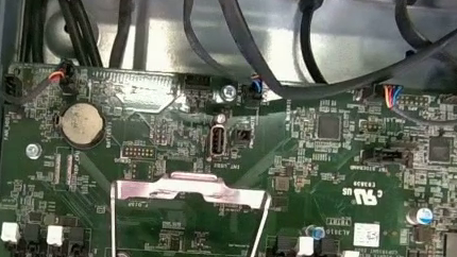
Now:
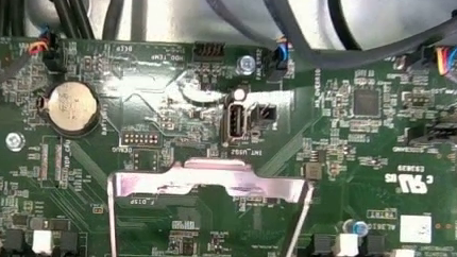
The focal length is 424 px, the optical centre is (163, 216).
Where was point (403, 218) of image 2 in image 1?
[356, 225]
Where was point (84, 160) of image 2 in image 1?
[91, 169]
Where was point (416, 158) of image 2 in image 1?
[368, 176]
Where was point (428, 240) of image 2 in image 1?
[377, 244]
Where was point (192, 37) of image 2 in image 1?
[185, 67]
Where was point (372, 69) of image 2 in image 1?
[334, 100]
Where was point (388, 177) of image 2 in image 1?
[345, 191]
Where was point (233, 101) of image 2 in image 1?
[215, 124]
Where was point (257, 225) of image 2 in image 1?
[233, 227]
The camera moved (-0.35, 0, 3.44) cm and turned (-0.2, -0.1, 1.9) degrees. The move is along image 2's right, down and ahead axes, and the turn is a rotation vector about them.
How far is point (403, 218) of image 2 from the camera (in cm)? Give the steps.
In image 1: (356, 225)
Lens distortion: small
Without the rotation = (356, 225) rotated by (0.2, 0.1, -1.9) degrees = (357, 217)
Disparity in x = 357 - 403 = -46 px
Pixels from centre = 357 - 163 = 194 px
Depth = (focal length * move right - pixels from centre * move ahead) / disparity = (424 * (-0.35) - 194 * 3.44) / (-46) = (-148.4 - 667.36) / (-46) = -815.76 / (-46) = 17.7 cm
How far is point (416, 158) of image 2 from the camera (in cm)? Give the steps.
In image 1: (368, 176)
Lens distortion: small
Without the rotation = (368, 176) rotated by (0.2, 0.1, -1.9) degrees = (368, 168)
Disparity in x = 368 - 416 = -48 px
Pixels from centre = 368 - 163 = 205 px
Depth = (focal length * move right - pixels from centre * move ahead) / disparity = (424 * (-0.35) - 205 * 3.44) / (-48) = (-148.4 - 705.2) / (-48) = -853.6 / (-48) = 17.8 cm
